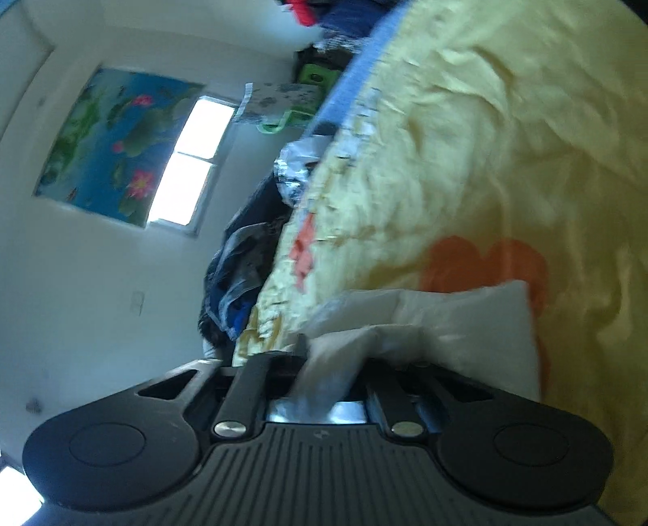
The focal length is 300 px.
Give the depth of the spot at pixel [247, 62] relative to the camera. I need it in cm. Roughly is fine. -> I'd estimate 208 cm.
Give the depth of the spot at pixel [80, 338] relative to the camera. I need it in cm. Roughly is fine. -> I'd estimate 168 cm.
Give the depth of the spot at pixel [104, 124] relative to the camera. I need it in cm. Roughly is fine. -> I'd estimate 170 cm.
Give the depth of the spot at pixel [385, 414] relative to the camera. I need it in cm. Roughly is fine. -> I'd estimate 6 cm.
